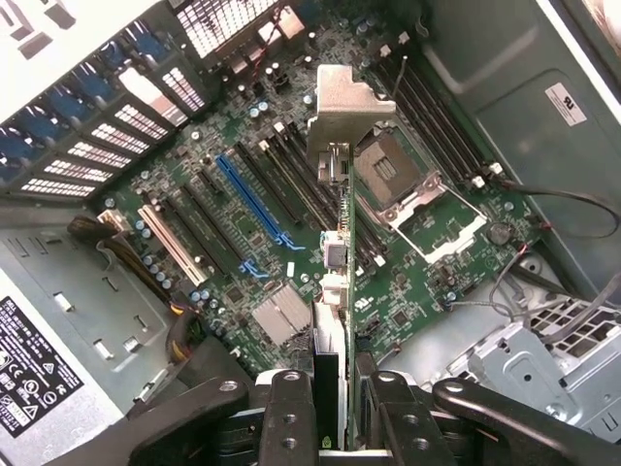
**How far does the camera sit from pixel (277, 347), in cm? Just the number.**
36.0

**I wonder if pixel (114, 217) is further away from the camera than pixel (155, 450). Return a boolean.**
True

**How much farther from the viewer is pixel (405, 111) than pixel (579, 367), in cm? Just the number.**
6.1

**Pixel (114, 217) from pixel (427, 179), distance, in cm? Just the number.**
28.2

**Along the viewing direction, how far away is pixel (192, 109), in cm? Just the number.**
33.0

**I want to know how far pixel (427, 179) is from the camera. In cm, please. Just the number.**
35.4

